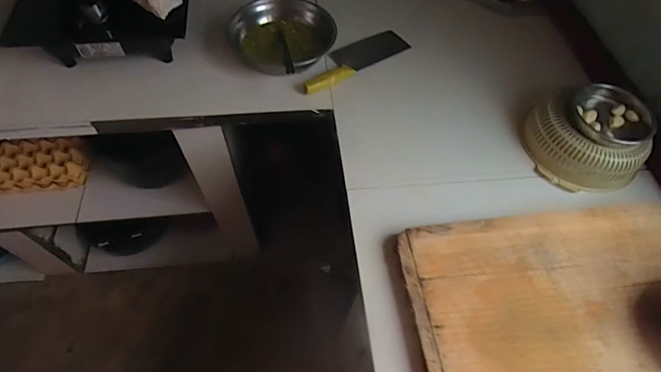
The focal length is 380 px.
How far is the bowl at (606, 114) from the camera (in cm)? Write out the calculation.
Endpoints: (570, 94), (654, 136)
True size ~ 16.9 cm
Apparent size = sqrt((654 - 570)**2 + (136 - 94)**2) = 94 px
Distance from the camera = focal length * true size / apparent size = 380 * 16.9 / 94 = 68.3 cm
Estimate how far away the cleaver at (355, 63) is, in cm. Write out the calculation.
Endpoints: (303, 89), (403, 39)
True size ~ 24.7 cm
Apparent size = sqrt((403 - 303)**2 + (89 - 39)**2) = 112 px
Distance from the camera = focal length * true size / apparent size = 380 * 24.7 / 112 = 83.8 cm
